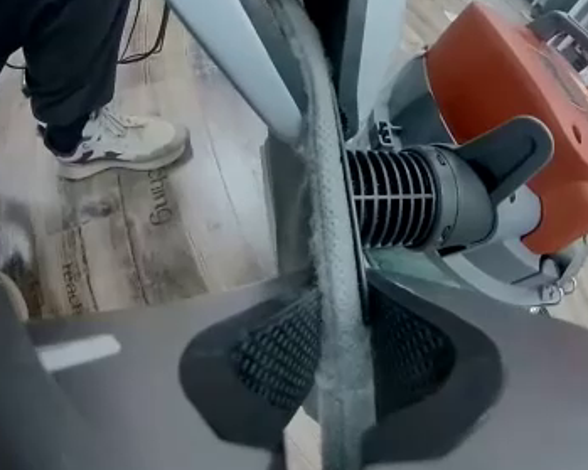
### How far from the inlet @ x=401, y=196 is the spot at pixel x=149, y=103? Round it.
25 inches

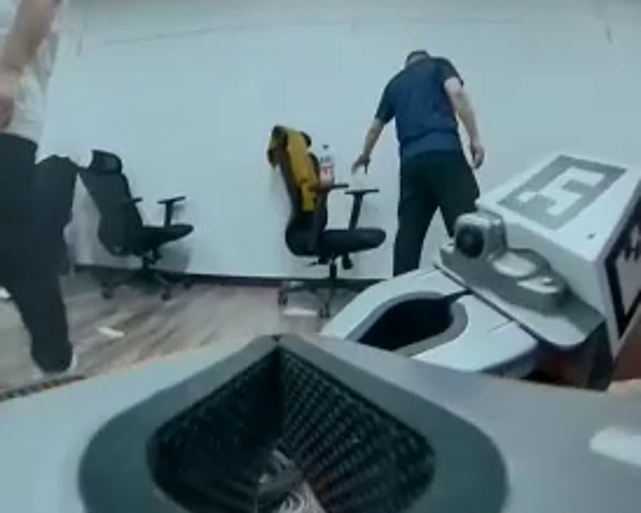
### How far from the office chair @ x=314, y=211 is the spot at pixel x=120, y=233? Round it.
53 inches

